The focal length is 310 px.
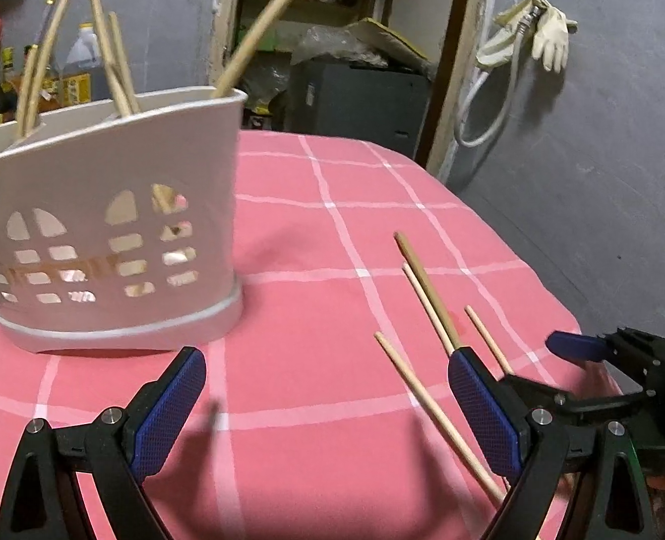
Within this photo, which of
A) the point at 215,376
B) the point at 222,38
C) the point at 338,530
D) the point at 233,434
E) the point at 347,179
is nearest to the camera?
the point at 338,530

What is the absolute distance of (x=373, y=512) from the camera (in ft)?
0.346

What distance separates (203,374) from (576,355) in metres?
0.246

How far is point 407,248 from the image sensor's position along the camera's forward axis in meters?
0.263

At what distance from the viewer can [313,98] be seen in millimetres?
1080

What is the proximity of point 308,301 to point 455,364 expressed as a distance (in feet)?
0.381

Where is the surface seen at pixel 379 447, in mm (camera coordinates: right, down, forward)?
(24, 87, 133)

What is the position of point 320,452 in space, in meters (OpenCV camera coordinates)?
(-0.005, 0.085, 0.126)

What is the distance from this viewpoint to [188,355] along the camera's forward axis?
0.326 ft

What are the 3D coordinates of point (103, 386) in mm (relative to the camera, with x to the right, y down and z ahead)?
(-121, 63, 122)

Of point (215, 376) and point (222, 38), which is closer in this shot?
point (215, 376)

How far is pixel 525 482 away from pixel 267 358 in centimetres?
14.2

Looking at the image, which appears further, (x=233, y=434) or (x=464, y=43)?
(x=464, y=43)

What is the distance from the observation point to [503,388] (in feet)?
0.264

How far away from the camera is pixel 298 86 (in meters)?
1.215

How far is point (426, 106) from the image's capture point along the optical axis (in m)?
1.174

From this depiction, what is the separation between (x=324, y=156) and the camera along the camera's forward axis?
391 mm

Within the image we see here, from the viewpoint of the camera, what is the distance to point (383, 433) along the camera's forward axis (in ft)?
0.455

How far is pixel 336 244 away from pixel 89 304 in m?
0.188

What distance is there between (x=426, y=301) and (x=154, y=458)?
197 mm

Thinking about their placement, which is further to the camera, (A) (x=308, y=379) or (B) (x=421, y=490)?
(A) (x=308, y=379)

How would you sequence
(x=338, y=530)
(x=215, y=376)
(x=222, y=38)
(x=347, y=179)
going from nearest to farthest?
1. (x=338, y=530)
2. (x=215, y=376)
3. (x=347, y=179)
4. (x=222, y=38)

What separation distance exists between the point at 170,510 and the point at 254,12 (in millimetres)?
2137
